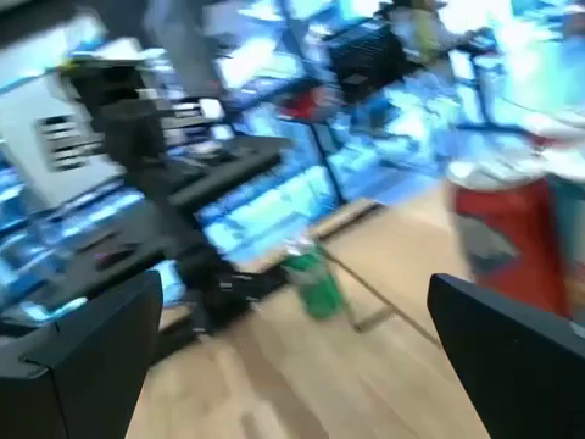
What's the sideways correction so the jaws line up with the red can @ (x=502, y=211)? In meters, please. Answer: Right by 0.12 meters
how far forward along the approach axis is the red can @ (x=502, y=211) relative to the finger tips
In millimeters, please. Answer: Around 111 millimeters
